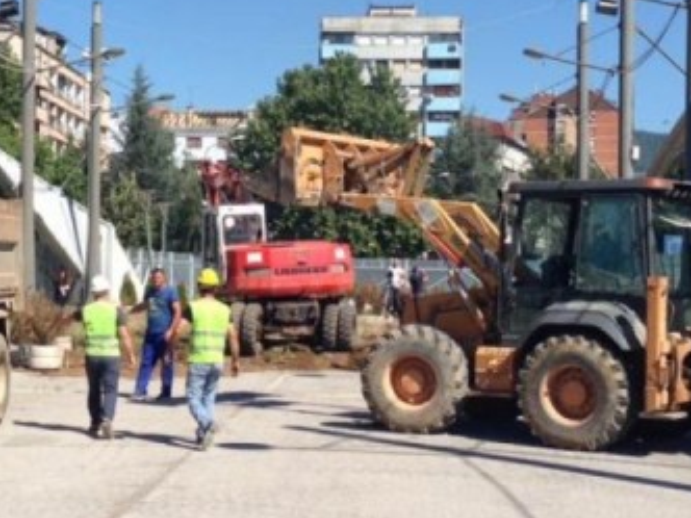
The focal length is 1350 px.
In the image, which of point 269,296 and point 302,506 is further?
point 269,296

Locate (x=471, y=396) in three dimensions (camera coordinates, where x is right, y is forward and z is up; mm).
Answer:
(1403, 15007, -1530)

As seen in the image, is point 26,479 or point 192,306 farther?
point 192,306

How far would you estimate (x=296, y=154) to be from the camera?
1608 cm

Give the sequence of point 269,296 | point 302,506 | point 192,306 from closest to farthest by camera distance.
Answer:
point 302,506 < point 192,306 < point 269,296

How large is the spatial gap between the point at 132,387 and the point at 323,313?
6427 millimetres

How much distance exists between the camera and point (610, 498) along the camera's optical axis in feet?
35.1

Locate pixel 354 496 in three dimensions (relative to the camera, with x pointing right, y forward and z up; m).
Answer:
(0.07, 10.58, -1.86)

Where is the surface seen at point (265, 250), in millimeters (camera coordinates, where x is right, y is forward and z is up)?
(-1544, 25930, 160)

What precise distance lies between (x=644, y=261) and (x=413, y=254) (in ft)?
211

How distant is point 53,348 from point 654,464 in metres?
12.9

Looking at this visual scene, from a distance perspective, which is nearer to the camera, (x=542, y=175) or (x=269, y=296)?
(x=269, y=296)

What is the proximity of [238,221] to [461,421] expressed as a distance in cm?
1375

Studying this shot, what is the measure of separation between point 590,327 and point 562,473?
207cm

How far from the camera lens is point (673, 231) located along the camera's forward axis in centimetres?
1398

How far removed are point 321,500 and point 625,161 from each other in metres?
20.8

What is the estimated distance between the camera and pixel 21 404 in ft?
59.2

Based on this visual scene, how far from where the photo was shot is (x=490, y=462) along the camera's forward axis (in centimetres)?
1258

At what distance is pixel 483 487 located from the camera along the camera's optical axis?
11.1 metres

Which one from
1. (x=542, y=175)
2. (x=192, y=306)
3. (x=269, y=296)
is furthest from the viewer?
(x=542, y=175)

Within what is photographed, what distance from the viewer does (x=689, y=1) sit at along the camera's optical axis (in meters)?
24.4

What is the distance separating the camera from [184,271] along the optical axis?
5497 cm

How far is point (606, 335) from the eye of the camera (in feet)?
44.2
